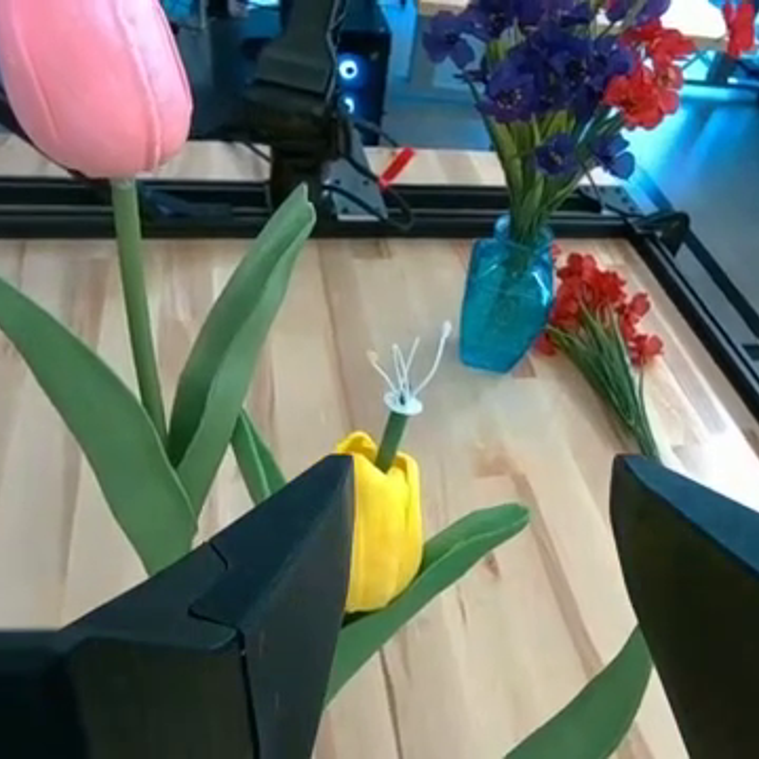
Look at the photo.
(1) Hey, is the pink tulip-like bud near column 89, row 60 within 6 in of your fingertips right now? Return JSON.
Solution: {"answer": true}
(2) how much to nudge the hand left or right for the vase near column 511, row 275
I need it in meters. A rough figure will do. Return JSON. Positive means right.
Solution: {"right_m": 0.05}
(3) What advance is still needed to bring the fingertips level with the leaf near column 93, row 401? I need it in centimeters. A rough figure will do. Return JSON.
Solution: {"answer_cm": 3}
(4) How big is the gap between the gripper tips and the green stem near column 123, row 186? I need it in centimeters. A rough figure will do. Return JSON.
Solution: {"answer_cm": 9}
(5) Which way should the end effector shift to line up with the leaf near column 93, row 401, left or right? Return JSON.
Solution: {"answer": "left"}
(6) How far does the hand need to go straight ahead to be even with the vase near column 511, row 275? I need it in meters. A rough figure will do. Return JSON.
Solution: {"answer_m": 0.41}
